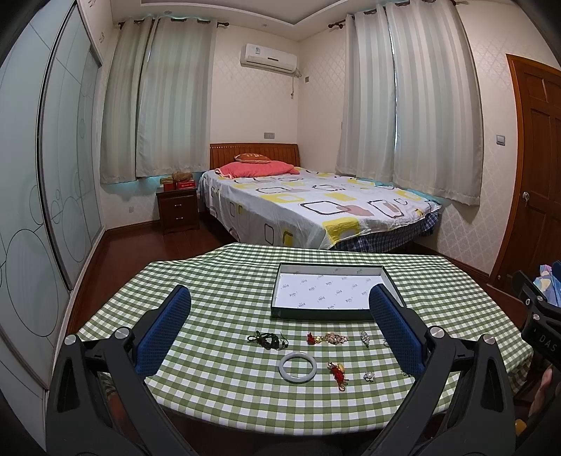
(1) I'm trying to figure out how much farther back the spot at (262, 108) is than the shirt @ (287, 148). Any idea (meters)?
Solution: I don't see any shirt in this image.
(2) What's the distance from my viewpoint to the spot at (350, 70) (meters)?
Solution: 1.91 m
